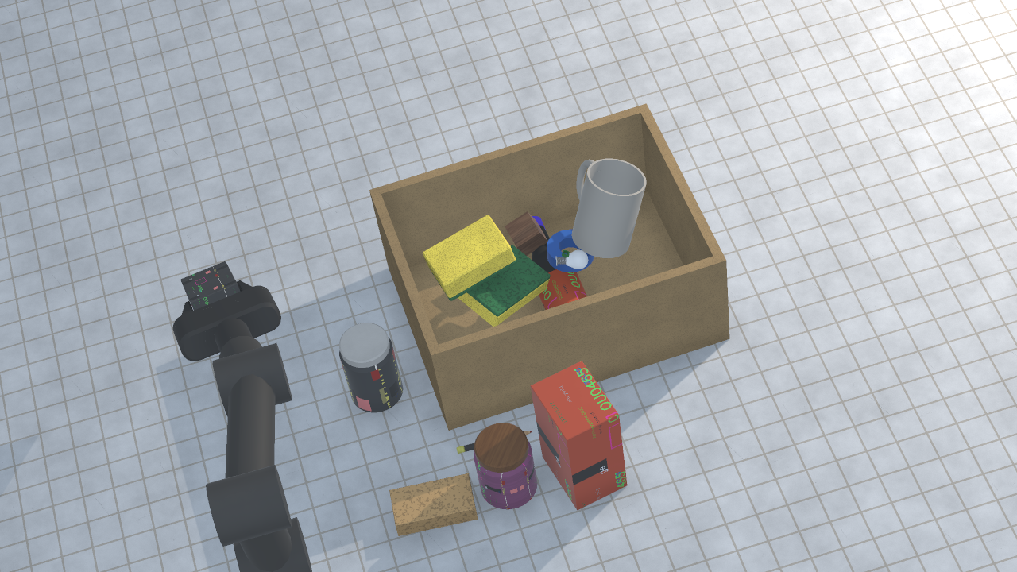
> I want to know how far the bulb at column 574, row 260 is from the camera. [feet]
9.2
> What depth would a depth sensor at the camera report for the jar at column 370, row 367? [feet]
8.9
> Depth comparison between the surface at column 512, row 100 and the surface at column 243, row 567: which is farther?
surface at column 512, row 100
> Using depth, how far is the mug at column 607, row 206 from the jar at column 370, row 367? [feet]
1.2
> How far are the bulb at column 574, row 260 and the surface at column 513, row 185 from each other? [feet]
0.5
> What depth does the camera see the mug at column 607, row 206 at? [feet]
9.0
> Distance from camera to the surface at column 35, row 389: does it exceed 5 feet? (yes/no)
Yes
